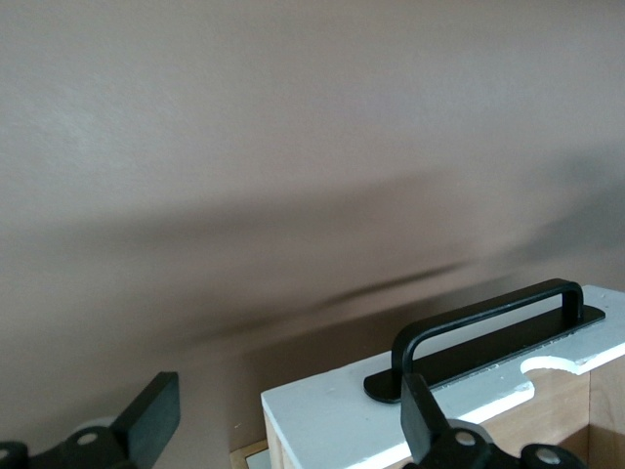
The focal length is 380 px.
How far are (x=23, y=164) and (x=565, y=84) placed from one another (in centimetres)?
54.0

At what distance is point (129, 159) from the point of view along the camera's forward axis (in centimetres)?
27.3

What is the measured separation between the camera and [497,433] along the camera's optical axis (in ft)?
1.033

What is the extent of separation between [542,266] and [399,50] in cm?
33.5

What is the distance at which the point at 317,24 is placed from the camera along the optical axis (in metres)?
0.311

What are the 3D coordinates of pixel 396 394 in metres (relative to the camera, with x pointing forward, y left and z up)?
(0.225, -0.049, -0.093)

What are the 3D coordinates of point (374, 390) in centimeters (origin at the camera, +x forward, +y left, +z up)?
(23.0, -3.6, -9.3)

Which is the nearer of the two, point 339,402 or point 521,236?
point 339,402

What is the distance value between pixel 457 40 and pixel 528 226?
0.238m

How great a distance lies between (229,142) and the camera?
0.986 ft

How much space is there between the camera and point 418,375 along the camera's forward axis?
144 mm

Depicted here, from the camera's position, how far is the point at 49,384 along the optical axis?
27.7 centimetres

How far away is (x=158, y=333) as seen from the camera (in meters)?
0.307

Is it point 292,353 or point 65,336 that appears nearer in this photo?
point 65,336

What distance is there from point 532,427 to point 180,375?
1.030 ft

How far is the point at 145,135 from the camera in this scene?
0.899 ft

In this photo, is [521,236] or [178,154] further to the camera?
[521,236]

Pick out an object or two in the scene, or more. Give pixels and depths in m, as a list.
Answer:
- black handle (488, 332): 0.266 m
